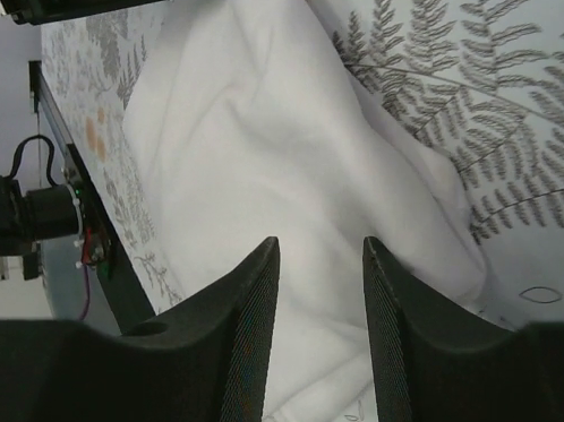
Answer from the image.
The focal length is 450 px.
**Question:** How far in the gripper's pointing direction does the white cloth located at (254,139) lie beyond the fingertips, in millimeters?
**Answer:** Around 60 millimeters.

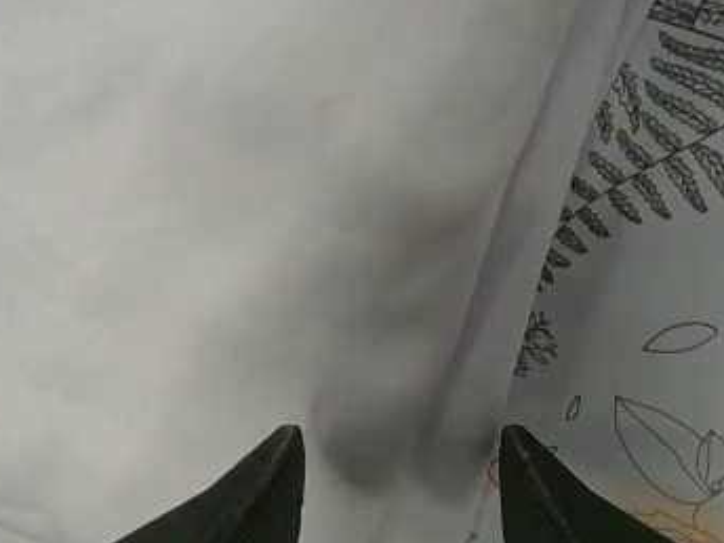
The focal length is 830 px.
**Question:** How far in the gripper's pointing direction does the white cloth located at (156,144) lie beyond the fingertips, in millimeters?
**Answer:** Around 36 millimeters.

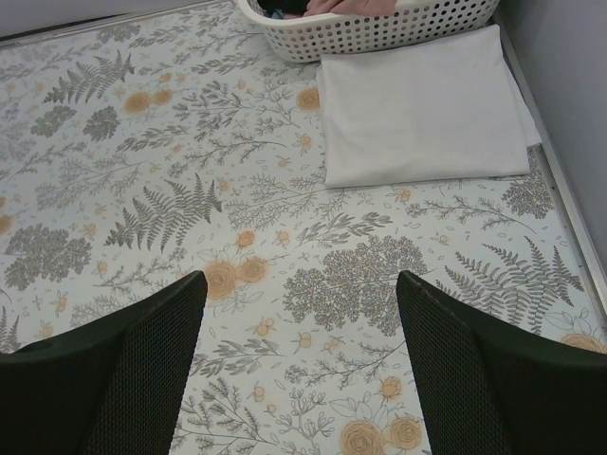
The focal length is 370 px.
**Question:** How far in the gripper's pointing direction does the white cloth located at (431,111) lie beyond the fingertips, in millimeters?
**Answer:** Around 302 millimeters.

